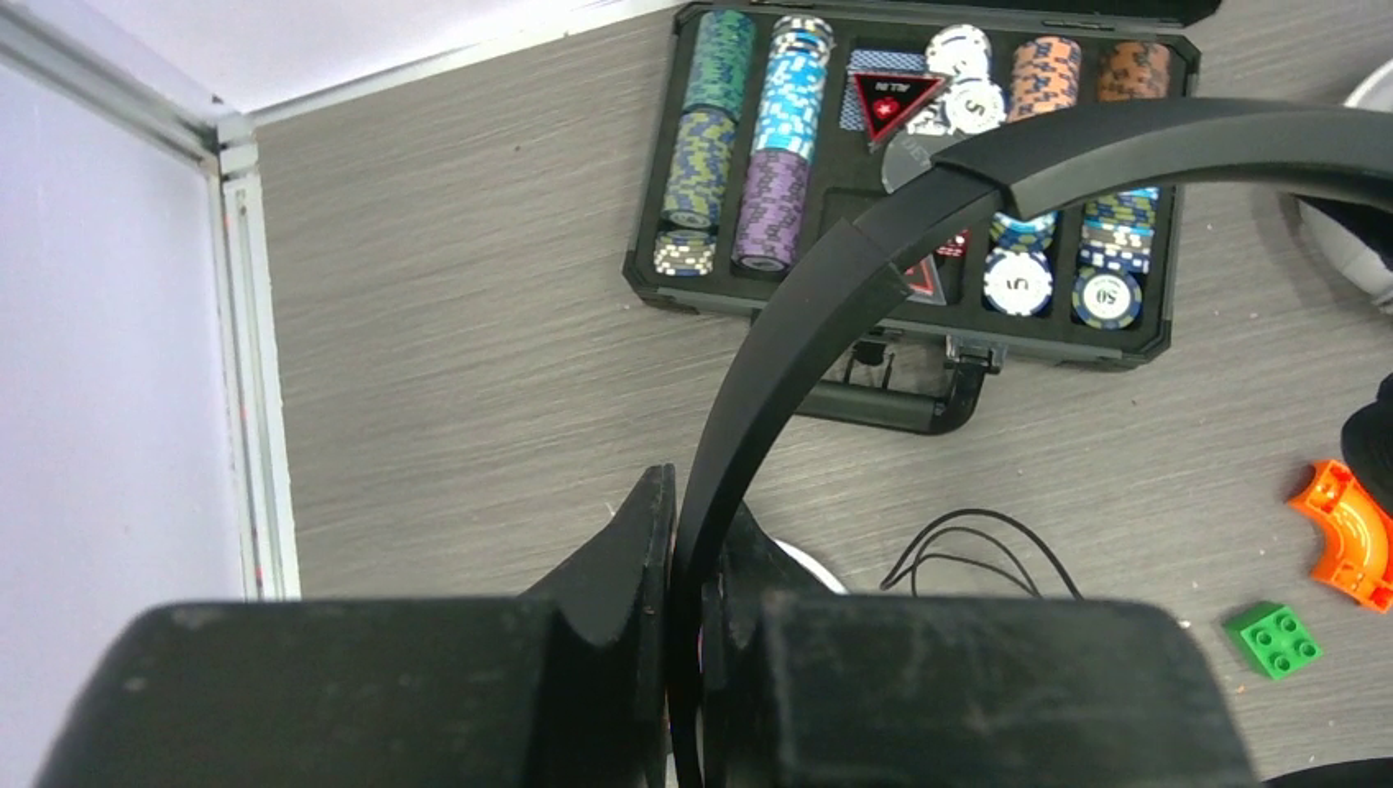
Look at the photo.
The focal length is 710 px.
- Find the true width of the green brick near (1273,641). Round it.
- About 4cm.
- the depth at the black headphones near (1086,151)? Round it.
- About 7cm.
- The black case near (868,403) and the black headphones near (1086,151): distance? Round it.
- About 39cm.
